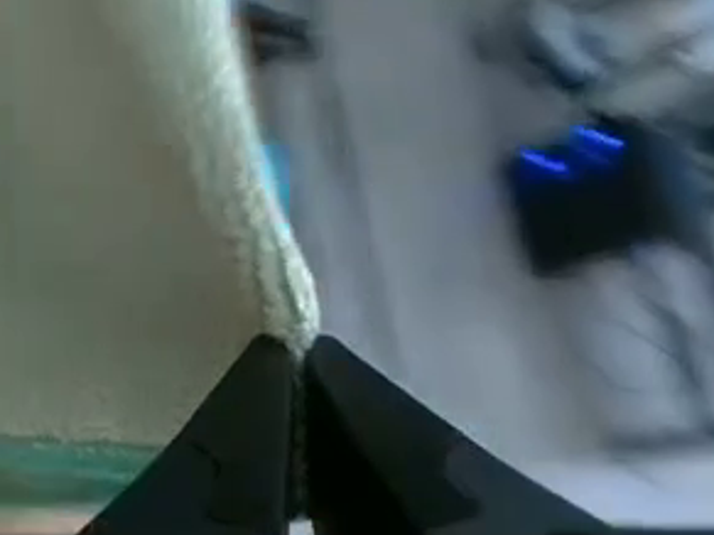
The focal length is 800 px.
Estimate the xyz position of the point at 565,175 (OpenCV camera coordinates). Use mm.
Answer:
(790, -363, 3278)

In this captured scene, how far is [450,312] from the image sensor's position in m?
2.714

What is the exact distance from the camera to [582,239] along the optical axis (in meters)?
3.295

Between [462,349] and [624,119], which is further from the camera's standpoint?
[624,119]

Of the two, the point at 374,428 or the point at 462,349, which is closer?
the point at 374,428

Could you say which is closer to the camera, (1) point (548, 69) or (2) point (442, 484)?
(2) point (442, 484)

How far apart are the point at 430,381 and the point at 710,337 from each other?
1.413 meters

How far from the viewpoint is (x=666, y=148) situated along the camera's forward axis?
125.24 inches

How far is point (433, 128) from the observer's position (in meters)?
2.994

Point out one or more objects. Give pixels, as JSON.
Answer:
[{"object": "green towel", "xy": [283, 312]}]

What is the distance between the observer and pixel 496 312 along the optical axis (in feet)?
9.751

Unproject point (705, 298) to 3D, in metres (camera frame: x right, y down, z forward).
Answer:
(1.307, 0.112, 3.328)

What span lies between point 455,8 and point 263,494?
3.613 metres

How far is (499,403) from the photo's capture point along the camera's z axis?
2798 millimetres

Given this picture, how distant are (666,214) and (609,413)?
842 mm

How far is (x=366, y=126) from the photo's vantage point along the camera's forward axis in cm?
264.7

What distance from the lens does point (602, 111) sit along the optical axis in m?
3.547

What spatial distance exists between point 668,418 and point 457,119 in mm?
1493
